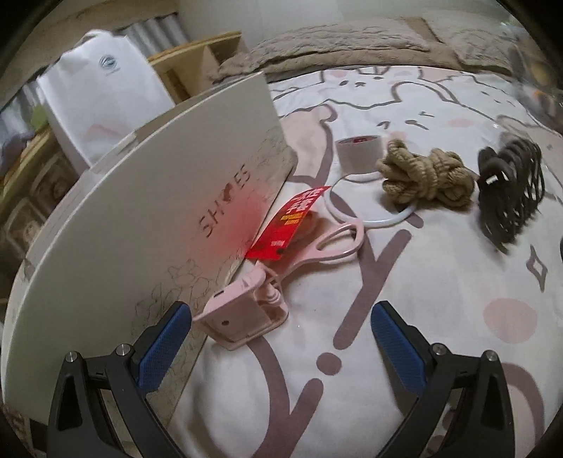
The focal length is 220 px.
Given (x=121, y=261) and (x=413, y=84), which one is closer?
(x=121, y=261)

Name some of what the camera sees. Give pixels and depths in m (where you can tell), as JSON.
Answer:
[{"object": "pink clip holder", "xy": [246, 312], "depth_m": 0.113}, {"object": "white shoe box", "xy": [141, 218], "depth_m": 0.086}, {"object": "white ring", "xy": [366, 211]}, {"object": "white paper bag", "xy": [106, 102]}, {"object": "tape roll", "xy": [359, 153], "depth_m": 0.168}, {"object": "red packet", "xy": [289, 222], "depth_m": 0.142}]

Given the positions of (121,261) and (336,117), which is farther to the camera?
(336,117)

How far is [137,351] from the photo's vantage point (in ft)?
0.205

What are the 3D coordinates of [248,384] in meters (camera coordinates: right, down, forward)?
(-0.018, 0.083, 0.105)

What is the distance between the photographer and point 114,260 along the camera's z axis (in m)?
0.075

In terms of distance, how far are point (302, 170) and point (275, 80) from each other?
0.637 metres

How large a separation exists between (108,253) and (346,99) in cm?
41.7

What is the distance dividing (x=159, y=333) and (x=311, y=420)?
0.085m

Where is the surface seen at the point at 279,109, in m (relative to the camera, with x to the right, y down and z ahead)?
(0.001, -0.271, 0.382)

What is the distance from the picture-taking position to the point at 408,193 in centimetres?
13.0

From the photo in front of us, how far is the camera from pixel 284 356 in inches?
4.39

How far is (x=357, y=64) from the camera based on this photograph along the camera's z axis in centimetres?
48.5

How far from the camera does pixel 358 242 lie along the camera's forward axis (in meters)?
0.138

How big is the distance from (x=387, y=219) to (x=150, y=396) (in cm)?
19.4

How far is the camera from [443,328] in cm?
8.3

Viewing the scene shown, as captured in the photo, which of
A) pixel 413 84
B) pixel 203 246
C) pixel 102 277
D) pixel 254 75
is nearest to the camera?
pixel 102 277

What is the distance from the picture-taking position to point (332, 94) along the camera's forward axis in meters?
0.359
